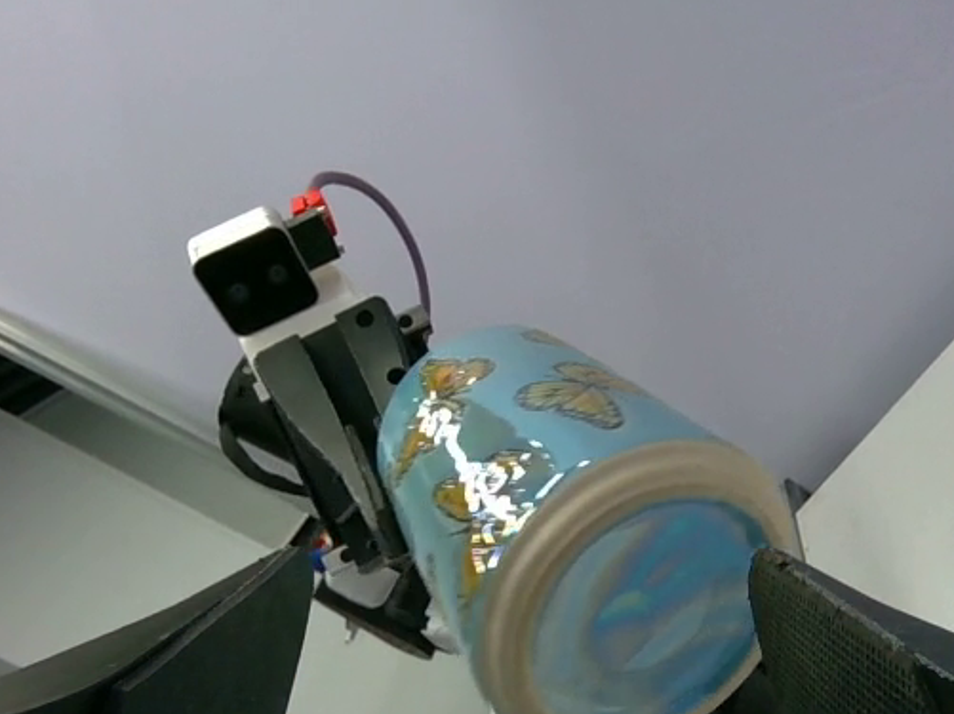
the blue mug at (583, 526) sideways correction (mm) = 12 to the right
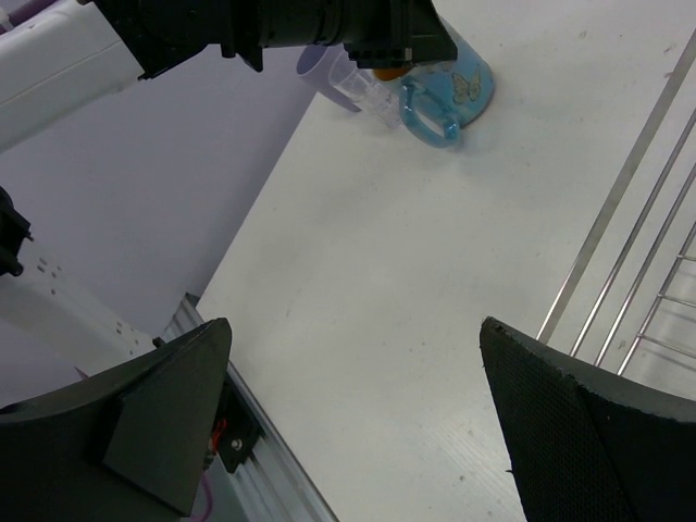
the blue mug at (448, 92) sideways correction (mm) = 96 to the right
